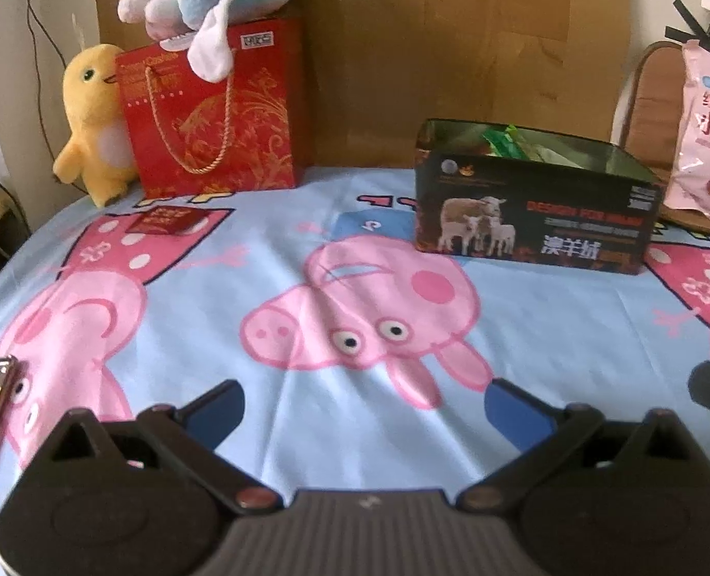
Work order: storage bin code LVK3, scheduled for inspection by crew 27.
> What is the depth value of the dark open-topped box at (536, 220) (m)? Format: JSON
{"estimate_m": 0.257}
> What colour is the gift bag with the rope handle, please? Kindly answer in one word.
Red
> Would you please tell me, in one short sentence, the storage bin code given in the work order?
The storage bin code is LVK3.
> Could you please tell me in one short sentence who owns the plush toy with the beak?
I can't tell from the photo who owns the plush toy.
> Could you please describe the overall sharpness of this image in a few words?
Fairly clear, slightly soft
